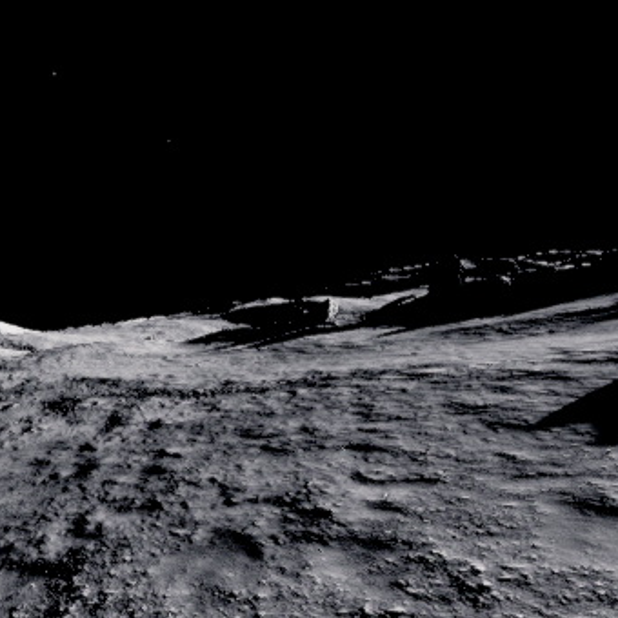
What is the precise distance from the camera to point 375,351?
30.2 metres

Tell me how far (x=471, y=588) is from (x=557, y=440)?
4.91 metres

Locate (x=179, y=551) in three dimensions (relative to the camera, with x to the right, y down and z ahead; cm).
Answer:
(-157, 299, 658)

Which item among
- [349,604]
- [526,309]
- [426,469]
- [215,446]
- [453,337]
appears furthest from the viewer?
[526,309]

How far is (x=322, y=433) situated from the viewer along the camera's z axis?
11.8 metres

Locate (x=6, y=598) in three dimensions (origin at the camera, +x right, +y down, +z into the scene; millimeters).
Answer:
(-3460, 3325, 5803)

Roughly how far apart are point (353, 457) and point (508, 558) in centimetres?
437

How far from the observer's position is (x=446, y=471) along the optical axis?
27.8ft

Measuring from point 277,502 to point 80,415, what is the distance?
540 inches

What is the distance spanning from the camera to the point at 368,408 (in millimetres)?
14032

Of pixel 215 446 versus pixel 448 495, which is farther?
pixel 215 446

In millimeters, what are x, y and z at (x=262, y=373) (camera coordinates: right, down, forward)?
(-2145, 3089, 26263)

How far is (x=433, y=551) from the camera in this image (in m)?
5.88

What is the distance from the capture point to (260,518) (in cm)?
735

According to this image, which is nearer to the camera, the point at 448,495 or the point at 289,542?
the point at 289,542

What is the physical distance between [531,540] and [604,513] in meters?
1.05

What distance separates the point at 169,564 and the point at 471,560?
10.8 feet

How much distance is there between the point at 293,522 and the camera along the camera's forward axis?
279 inches

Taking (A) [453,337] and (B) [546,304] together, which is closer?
(A) [453,337]

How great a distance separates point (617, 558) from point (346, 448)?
548 cm

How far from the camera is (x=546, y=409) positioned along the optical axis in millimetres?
11451

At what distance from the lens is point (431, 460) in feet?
29.8

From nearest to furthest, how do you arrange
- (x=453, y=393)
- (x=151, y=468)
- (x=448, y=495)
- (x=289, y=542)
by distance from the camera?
1. (x=289, y=542)
2. (x=448, y=495)
3. (x=151, y=468)
4. (x=453, y=393)
